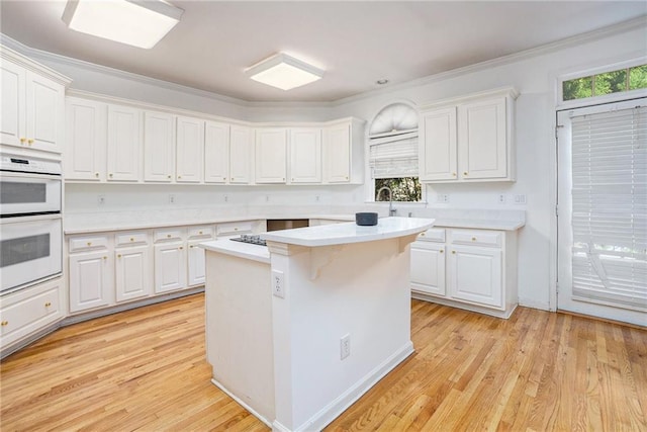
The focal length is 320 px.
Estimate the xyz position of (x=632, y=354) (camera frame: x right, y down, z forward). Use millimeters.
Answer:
(2318, 1039, 2416)

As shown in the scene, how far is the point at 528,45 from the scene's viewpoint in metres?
3.28

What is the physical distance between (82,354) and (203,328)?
0.91 meters

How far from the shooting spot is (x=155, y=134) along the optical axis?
151 inches

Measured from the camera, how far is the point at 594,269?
10.2 feet

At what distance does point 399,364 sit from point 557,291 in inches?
85.3

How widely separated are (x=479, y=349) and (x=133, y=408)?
2.42 m

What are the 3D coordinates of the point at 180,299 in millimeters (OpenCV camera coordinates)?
(-1712, 1004, 3852)

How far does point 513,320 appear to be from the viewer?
3137 millimetres

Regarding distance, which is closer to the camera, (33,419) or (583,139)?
(33,419)

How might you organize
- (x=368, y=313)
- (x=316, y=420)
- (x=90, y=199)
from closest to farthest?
1. (x=316, y=420)
2. (x=368, y=313)
3. (x=90, y=199)

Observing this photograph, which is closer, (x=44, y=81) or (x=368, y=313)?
(x=368, y=313)

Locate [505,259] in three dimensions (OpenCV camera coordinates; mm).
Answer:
(1779, 424, 3139)

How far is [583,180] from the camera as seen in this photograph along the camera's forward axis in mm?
3148

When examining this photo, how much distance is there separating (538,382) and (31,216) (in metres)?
3.92

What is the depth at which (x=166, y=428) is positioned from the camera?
5.54 feet

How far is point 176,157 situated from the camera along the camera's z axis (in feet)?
13.3

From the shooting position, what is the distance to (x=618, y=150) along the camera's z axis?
296 centimetres

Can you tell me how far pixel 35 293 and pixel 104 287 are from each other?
0.65 metres

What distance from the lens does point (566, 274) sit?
3291 millimetres

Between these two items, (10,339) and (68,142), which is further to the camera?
(68,142)

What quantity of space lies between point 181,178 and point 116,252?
1190mm

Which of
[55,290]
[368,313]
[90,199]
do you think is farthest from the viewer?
[90,199]
